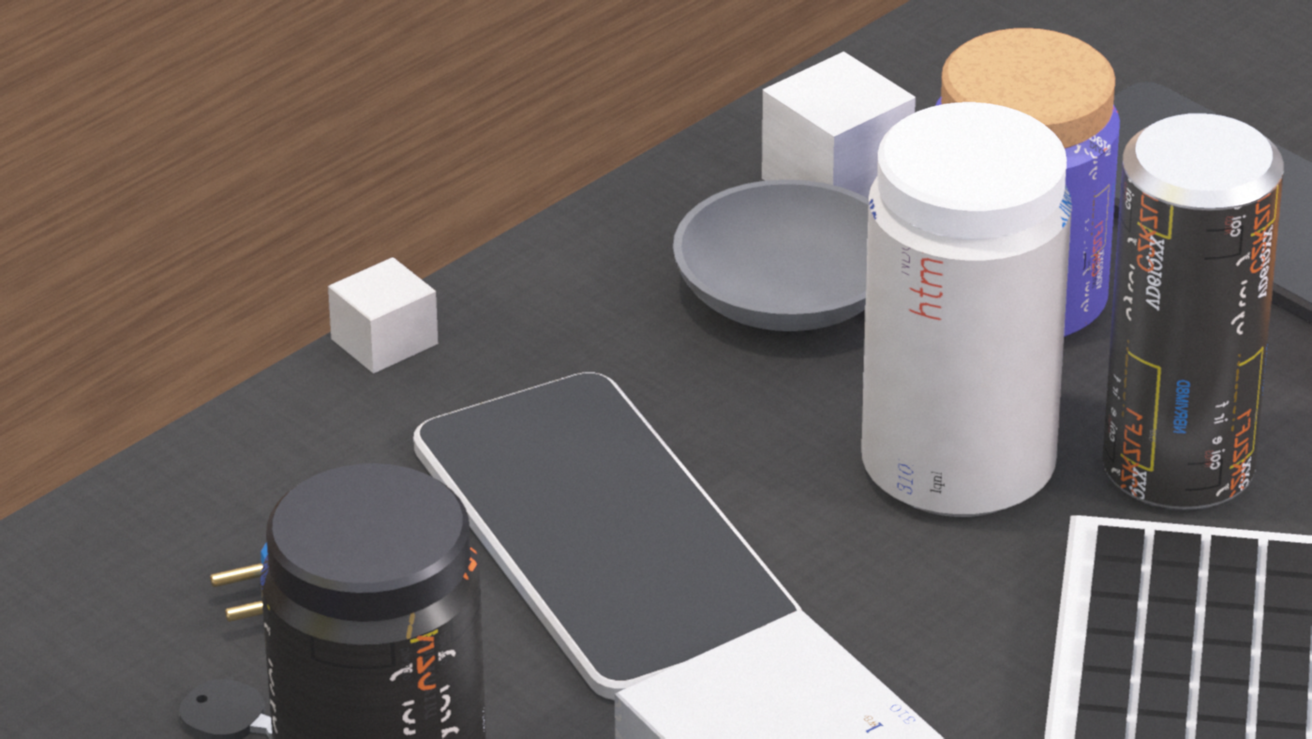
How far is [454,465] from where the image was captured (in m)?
1.586

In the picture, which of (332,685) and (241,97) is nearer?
(332,685)

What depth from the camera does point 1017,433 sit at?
155.2 cm

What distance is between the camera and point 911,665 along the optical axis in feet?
4.965

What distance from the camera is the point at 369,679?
4.524 ft

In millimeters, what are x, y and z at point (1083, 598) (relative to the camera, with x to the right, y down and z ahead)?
(142, 76, 1518)

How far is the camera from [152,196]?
10.424 ft

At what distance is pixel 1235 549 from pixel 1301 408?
10.6 cm

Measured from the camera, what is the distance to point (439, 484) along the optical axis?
4.592ft

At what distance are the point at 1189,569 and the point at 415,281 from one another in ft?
1.003

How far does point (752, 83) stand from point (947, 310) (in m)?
1.780

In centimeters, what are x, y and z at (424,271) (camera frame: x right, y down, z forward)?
(-15.7, -6.6, 310.5)

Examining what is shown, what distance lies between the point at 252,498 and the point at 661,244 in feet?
0.677

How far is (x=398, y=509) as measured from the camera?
1390 millimetres

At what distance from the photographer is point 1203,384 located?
1.540 metres

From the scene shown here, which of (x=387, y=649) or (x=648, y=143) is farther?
(x=648, y=143)

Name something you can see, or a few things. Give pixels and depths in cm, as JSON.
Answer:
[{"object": "block", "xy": [830, 124], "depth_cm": 169.6}, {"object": "phone", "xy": [601, 529], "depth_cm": 155.8}]

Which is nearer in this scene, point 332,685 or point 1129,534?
point 332,685
